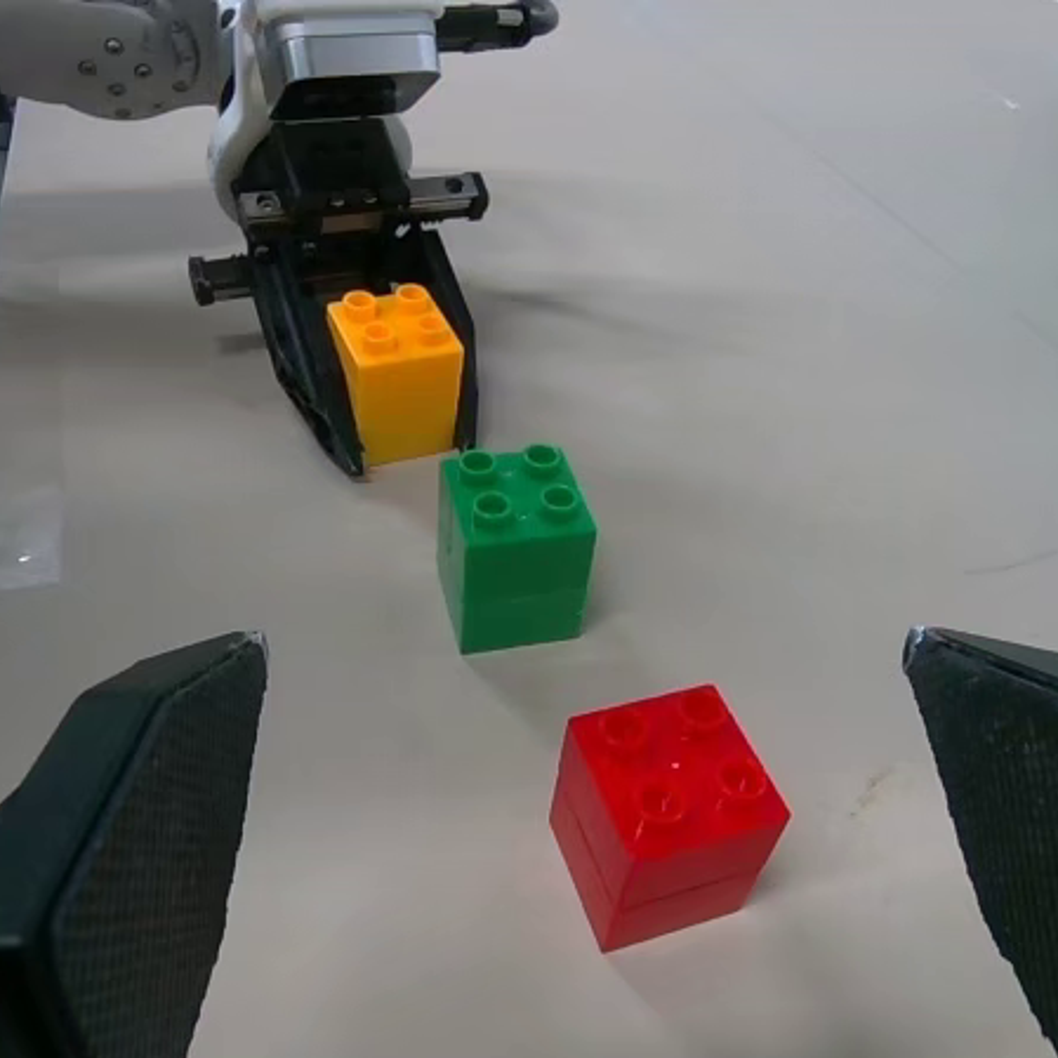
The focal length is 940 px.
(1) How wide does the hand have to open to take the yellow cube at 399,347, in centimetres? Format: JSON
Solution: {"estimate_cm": 3.2}
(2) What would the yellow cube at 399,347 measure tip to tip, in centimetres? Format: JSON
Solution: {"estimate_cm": 4.6}
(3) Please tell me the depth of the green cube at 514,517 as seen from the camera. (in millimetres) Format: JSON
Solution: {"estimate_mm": 206}
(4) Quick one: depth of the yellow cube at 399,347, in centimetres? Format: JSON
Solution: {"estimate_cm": 25.2}
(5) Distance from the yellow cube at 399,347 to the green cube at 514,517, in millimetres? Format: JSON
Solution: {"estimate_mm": 73}
